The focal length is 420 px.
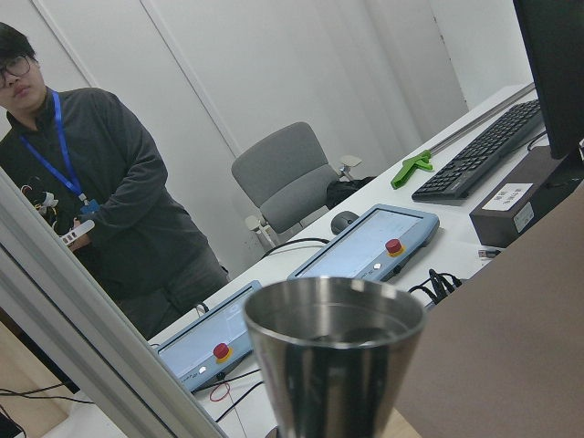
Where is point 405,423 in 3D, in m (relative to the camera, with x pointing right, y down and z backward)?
(0.107, 0.192, -0.401)

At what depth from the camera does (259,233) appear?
8.053ft

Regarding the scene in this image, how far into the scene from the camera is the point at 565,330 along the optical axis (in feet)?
1.369

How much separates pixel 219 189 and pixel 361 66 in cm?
105.9

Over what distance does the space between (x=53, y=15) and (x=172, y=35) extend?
530 millimetres

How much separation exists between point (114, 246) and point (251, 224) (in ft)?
2.392

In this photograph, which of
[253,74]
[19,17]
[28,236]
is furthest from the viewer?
[253,74]

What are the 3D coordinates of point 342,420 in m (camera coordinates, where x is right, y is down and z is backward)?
(0.021, 0.083, -0.178)

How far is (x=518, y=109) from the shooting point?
1095 mm

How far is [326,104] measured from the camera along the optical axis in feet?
8.268

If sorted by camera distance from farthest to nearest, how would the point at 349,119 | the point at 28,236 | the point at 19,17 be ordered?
the point at 349,119, the point at 19,17, the point at 28,236

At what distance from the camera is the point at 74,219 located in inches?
46.22

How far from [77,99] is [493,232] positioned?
3.728 ft

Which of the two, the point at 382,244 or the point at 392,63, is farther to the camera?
the point at 392,63

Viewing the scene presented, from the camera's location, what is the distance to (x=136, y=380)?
0.390 metres

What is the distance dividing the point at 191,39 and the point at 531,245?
6.783 feet

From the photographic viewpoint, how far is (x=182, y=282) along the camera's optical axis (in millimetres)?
1392

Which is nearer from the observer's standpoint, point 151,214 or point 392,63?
point 151,214

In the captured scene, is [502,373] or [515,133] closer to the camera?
[502,373]

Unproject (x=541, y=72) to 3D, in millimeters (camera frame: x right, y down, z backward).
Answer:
(332, -199, -564)

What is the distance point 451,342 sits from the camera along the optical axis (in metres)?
0.476

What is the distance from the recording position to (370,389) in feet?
0.570

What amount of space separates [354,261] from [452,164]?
0.385 m
